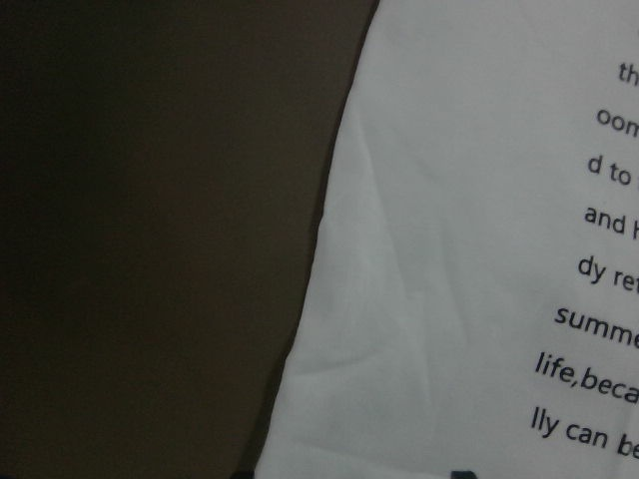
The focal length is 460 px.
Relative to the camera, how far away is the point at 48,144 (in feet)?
0.609

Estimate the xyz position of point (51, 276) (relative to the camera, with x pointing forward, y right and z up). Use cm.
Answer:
(18.1, -10.5, -1.4)

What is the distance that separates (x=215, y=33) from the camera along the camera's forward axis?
0.198m

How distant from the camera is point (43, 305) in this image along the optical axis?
0.592ft

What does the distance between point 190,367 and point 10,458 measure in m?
0.074

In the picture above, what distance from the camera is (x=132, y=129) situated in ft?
0.625

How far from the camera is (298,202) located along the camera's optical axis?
19.9cm

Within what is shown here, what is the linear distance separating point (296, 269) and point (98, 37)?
0.127 metres

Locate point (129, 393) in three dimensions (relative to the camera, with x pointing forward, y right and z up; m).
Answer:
(0.184, -0.076, -0.060)

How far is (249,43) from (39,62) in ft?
0.280

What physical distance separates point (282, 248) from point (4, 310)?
10.9 centimetres

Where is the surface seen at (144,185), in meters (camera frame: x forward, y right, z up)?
(0.189, -0.071, 0.023)

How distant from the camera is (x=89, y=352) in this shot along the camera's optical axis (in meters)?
0.182

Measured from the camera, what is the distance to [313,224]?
0.200 meters

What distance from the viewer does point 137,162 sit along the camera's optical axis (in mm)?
190

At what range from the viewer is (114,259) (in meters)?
0.185

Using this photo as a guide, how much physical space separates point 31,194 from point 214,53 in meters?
0.093

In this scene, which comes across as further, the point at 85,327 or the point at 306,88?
the point at 306,88

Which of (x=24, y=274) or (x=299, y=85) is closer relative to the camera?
(x=24, y=274)

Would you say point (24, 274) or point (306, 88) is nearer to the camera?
point (24, 274)

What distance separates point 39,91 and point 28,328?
0.311 feet
